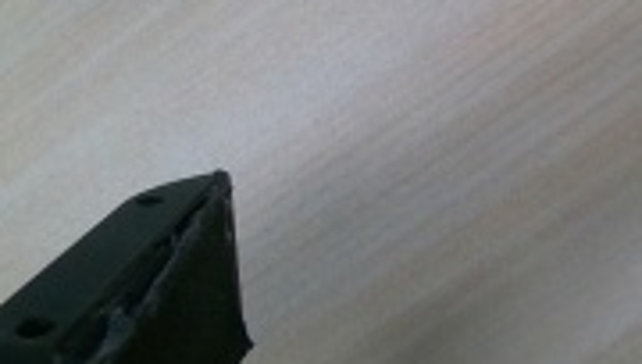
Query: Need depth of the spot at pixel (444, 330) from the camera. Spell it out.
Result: twelve centimetres
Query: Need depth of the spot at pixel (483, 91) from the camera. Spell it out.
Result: thirteen centimetres
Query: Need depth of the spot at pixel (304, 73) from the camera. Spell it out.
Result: fourteen centimetres
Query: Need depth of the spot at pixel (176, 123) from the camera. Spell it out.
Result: fifteen centimetres
